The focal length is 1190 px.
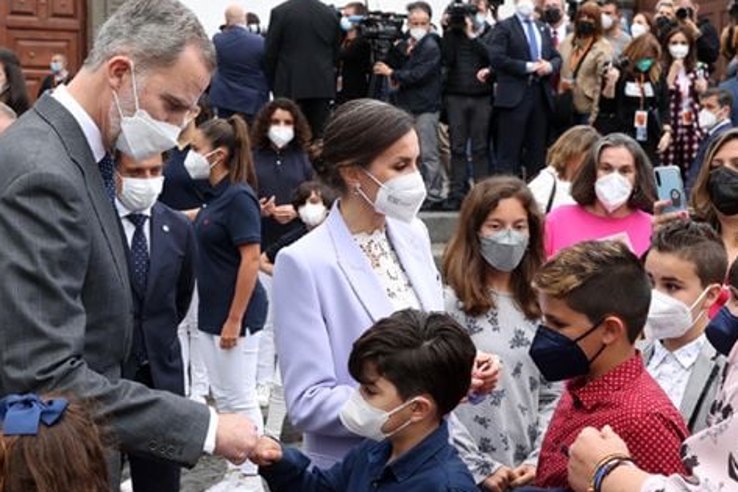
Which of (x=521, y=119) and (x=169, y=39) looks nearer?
(x=169, y=39)

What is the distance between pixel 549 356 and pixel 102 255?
41.0 inches

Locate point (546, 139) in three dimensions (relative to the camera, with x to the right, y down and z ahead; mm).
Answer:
(1599, -954, 10852)

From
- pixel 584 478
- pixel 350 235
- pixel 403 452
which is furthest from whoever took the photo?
pixel 350 235

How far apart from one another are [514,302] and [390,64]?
751 cm

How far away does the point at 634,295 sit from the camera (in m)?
2.79

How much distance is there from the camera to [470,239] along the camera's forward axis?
3.84m

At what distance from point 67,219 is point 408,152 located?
3.75 ft

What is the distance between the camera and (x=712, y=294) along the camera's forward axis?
3.68 m

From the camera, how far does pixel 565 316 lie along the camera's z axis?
110 inches

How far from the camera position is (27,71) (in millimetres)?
13535

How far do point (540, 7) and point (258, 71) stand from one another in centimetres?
406

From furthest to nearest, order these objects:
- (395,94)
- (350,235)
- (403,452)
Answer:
(395,94) → (350,235) → (403,452)

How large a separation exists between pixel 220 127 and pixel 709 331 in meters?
3.56

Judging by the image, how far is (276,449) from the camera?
2629 mm

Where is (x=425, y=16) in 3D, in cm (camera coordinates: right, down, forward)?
(50, -203, 1065)

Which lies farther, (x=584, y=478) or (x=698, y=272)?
(x=698, y=272)

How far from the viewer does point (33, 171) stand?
236 cm

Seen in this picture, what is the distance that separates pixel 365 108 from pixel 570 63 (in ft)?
25.9

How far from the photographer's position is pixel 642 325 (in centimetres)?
280

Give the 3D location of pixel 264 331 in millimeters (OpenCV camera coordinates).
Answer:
(-610, 501, 6920)

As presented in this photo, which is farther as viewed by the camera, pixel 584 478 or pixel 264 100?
pixel 264 100

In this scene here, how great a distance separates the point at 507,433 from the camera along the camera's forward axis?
349 centimetres
